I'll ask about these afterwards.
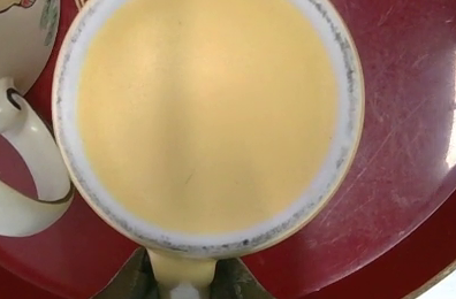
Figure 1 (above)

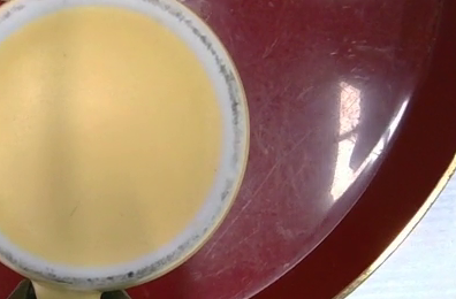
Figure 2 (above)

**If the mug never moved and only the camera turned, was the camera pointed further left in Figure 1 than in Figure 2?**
yes

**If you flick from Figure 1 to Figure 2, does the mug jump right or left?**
left

